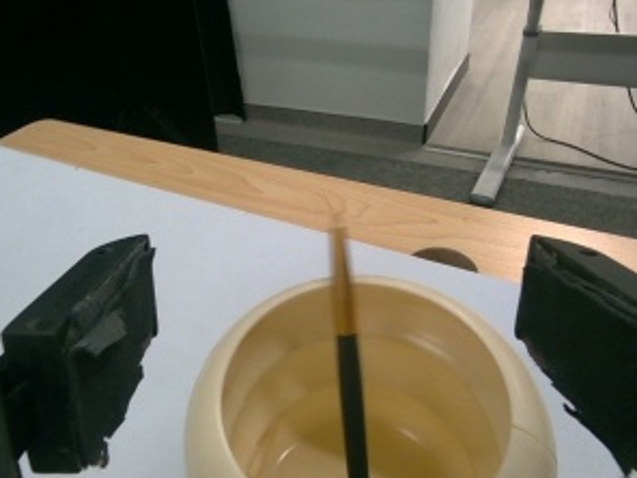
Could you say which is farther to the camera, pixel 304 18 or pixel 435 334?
pixel 304 18

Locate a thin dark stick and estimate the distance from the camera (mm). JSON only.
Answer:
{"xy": [349, 403], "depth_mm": 151}

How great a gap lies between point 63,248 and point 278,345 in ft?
0.859

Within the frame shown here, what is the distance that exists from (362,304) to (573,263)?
0.295ft

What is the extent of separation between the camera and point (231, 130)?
6.720 ft

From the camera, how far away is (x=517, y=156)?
172.3 centimetres

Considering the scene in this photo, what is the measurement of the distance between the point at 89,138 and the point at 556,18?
301.7 centimetres

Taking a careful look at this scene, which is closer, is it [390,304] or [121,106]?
[390,304]

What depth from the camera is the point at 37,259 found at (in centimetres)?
34.0

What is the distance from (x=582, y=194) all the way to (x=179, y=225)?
152.6cm

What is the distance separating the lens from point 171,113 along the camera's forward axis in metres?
1.451

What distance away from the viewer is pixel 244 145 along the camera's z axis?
6.367 feet

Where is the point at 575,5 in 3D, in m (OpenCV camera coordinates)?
(1.575, -1.435, 2.958)

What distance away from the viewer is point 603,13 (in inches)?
110.19

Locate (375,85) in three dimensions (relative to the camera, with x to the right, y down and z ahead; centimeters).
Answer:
(21.1, -57.7, 176.9)

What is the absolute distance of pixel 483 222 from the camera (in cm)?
38.0

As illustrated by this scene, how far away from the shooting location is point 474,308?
0.932ft

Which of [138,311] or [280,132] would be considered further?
[280,132]
